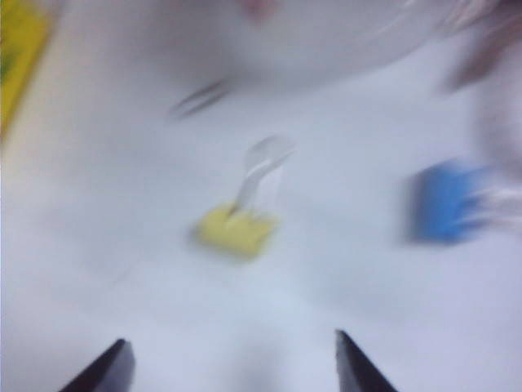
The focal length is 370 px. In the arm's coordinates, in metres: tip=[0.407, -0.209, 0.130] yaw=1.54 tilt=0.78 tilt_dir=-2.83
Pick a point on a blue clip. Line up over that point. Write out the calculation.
Blue clip: pixel (446, 204)
Going straight down, the gripper lands at: (283, 324)
Offset right in the picture ≈ 0.059 m
Offset up in the picture ≈ 0.043 m
Picture right, in the arm's axes = (cos(yaw), sin(yaw)) = (cos(1.54), sin(1.54)) = (0.031, 1.000)
Picture up, in the arm's axes = (-sin(yaw), cos(yaw)) = (-1.000, 0.031)
Move = offset right × picture right + offset up × picture up = 0.059 × (0.031, 1.000) + 0.043 × (-1.000, 0.031) = (-0.041, 0.060) m
Target = tip + move = (0.407, -0.209) + (-0.041, 0.060) = (0.366, -0.149) m
Length of the move = √((-0.041)² + 0.060²) = 0.073 m
Lined up to begin with (within 0.02 m)? 0.073 ≥ 0.02, so no
